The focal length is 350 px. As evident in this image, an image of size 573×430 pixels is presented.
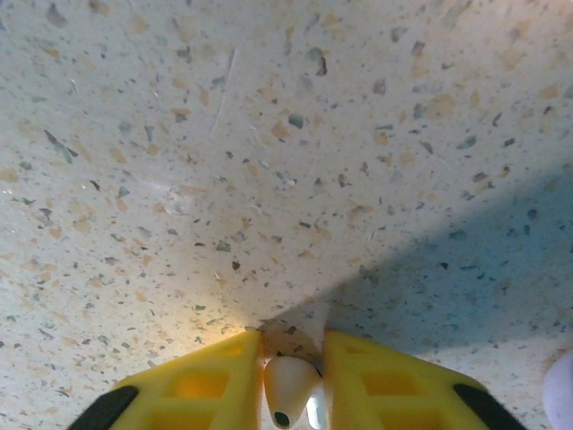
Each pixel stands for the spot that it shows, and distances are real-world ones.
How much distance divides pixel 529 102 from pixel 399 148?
0.076 feet

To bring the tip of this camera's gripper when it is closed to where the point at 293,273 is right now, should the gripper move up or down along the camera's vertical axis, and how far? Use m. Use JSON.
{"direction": "up", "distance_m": 0.022}

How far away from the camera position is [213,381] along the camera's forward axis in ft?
0.233

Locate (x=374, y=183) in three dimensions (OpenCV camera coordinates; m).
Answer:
(0.017, -0.007, 0.069)

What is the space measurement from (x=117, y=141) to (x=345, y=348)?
0.211ft

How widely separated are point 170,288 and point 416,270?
0.058 metres

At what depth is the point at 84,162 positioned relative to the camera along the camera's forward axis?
0.068 metres

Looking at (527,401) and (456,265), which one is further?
(527,401)

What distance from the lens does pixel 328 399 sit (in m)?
0.081

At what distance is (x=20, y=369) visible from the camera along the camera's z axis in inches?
3.93

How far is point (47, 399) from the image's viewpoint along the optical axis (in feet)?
0.351

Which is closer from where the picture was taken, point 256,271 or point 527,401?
point 256,271

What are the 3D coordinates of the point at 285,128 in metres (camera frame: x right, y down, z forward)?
(0.000, -0.017, 0.064)

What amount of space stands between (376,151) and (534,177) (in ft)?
0.105

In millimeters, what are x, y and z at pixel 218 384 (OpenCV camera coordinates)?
(-14, 34, 71)

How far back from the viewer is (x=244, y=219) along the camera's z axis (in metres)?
0.074

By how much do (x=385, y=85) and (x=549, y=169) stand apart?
1.46 inches

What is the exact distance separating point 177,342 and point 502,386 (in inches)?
3.64

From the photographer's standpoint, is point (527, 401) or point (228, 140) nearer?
point (228, 140)

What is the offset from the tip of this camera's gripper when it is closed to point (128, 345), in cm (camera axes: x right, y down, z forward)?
(-4.4, 0.0, 0.1)

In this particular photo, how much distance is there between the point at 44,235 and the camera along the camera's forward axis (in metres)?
0.077

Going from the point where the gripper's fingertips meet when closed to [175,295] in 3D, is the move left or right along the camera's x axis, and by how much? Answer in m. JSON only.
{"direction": "left", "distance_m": 0.029}

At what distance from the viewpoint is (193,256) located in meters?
0.079

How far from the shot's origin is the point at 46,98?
62 millimetres

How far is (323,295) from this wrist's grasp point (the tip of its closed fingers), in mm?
20
